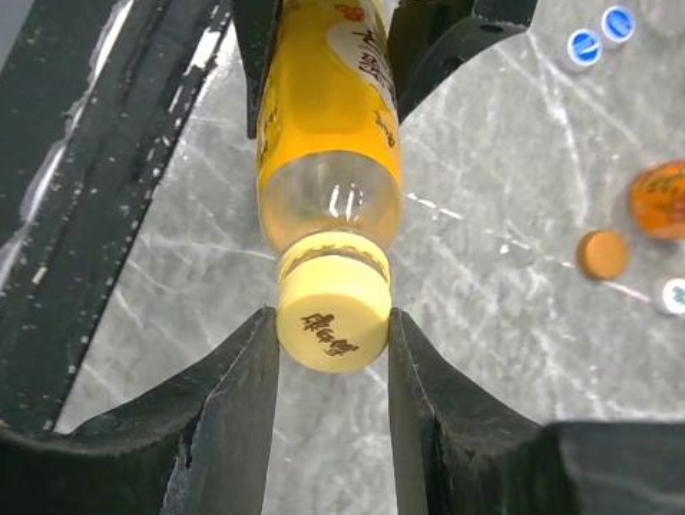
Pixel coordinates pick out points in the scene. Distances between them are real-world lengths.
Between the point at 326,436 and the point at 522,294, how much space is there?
0.185 metres

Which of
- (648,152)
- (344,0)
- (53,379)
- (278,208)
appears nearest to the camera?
(278,208)

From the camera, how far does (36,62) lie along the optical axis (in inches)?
14.71

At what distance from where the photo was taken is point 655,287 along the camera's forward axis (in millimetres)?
461

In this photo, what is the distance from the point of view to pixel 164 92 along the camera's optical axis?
0.391 metres

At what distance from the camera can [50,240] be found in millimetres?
374

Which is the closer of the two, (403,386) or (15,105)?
(403,386)

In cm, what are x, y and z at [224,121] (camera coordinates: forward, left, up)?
(40.0, 8.4, 9.7)

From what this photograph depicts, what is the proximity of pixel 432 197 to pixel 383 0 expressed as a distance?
0.510ft

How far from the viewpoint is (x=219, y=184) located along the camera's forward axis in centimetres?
39.7

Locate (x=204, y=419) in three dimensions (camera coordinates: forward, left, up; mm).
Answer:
(82, 20, -24)

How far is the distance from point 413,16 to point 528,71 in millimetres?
254

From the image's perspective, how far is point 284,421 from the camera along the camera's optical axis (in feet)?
1.306

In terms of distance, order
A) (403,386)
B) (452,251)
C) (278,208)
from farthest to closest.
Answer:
(452,251) → (278,208) → (403,386)

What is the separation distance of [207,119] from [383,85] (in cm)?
23.2

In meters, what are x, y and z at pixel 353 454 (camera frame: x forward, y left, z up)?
(0.406, -0.008, -0.142)

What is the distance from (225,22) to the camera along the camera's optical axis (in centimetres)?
40.3

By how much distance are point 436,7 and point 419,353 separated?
0.472 ft

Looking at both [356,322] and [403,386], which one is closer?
[403,386]

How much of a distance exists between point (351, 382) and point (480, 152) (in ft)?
0.660

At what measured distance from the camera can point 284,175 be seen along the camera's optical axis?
165 mm

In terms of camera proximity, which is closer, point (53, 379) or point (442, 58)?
point (442, 58)

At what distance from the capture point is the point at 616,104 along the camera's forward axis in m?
0.462
